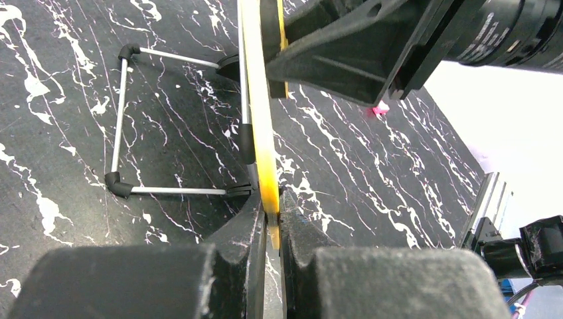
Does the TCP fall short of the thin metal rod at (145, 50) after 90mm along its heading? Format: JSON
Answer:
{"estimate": true}
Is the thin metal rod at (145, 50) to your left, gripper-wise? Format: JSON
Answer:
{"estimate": true}
